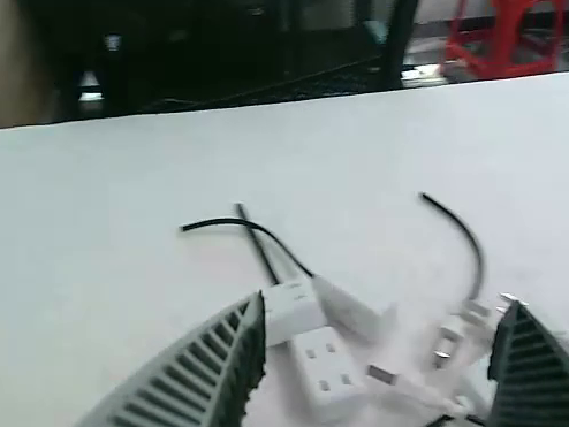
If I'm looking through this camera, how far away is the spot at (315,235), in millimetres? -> Close to 394 mm.
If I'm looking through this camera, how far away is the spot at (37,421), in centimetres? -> It's about 29.7 cm away.
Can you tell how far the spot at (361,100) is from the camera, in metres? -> It's about 0.551 m away.
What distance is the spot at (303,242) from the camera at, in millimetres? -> Around 390 mm.
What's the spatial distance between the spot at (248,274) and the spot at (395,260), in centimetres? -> They're about 10.5 cm apart.
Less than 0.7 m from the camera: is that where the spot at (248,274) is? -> yep
